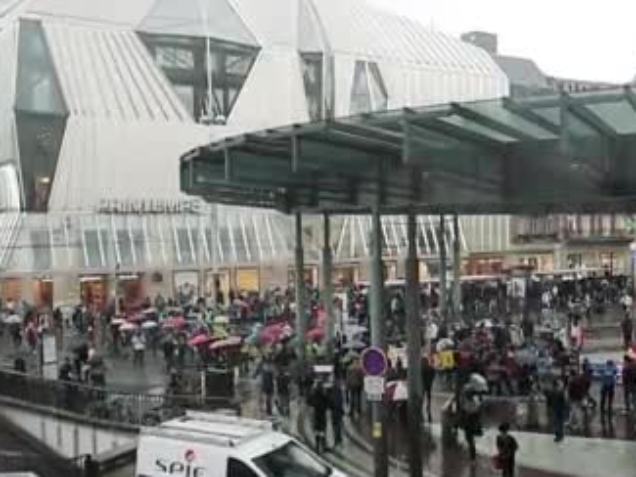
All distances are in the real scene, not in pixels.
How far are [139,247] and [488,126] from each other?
136 feet

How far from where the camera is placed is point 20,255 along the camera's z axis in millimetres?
48978

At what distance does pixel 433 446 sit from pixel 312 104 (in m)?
44.4

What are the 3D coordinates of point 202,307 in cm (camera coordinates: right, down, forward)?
(-541, 332, 4206)

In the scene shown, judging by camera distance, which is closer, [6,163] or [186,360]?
[186,360]

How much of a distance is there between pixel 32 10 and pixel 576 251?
4315 cm

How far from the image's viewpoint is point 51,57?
170 ft

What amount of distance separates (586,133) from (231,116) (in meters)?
45.5

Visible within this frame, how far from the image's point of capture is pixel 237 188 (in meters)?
22.3

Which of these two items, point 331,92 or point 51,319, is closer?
point 51,319

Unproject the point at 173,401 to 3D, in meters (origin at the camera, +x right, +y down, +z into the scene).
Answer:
(-3.51, 4.01, 21.67)

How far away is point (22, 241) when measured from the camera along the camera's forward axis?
162ft

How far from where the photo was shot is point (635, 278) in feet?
176

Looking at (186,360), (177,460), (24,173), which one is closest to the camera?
(177,460)

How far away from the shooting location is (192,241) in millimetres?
54342

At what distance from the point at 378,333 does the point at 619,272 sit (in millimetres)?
52254

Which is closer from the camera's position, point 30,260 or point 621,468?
point 621,468

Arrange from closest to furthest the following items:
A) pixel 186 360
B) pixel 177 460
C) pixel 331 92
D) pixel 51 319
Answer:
pixel 177 460
pixel 186 360
pixel 51 319
pixel 331 92

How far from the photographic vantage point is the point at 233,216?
5686 centimetres

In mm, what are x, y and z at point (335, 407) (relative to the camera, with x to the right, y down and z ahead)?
(392, 3729, 19055)

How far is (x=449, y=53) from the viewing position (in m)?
67.7

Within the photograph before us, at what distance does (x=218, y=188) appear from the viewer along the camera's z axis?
22903 mm

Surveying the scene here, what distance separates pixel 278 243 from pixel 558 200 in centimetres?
4099
